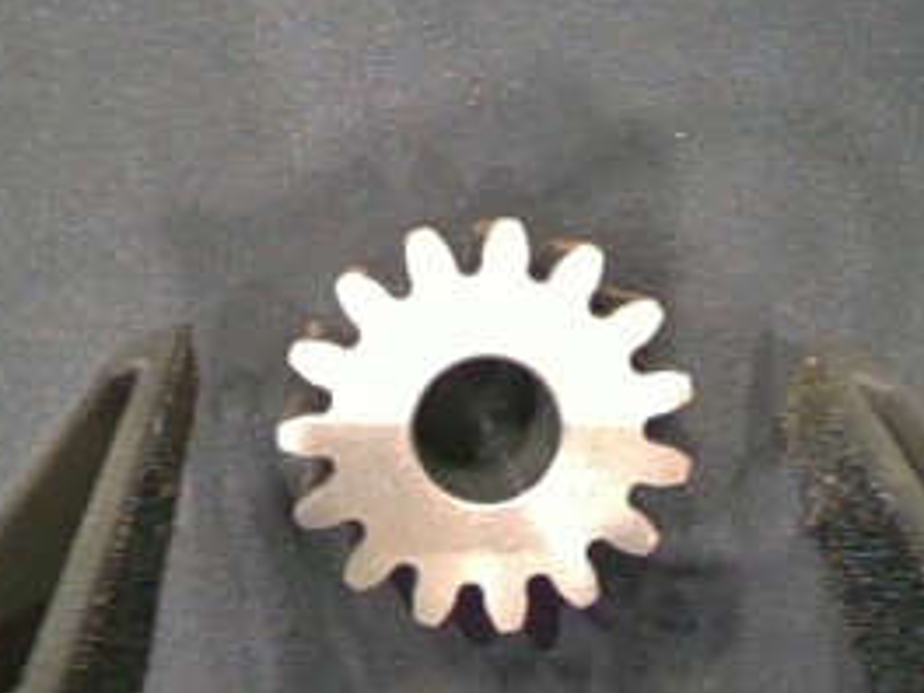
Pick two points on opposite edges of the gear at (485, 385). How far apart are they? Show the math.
Real size ~ 3.6 cm
Endpoints: (477, 588), (492, 224)
Apparent size = sqrt((492 - 477)**2 + (588 - 224)**2) = 364 px
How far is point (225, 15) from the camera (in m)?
0.131
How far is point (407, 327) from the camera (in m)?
0.109
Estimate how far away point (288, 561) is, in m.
0.141
